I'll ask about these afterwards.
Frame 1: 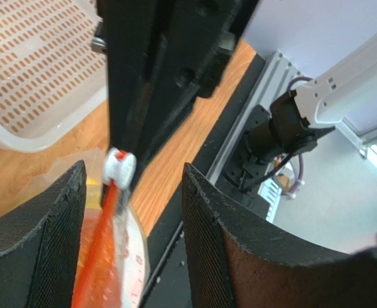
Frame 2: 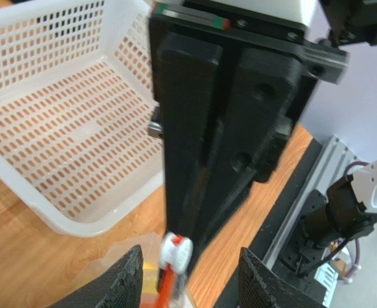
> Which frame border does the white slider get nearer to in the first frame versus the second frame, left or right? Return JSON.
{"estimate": "left"}
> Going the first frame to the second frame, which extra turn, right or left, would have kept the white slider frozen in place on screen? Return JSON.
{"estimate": "right"}
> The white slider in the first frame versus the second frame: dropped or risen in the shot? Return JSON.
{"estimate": "risen"}
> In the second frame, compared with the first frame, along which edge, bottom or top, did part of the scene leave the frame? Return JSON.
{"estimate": "bottom"}
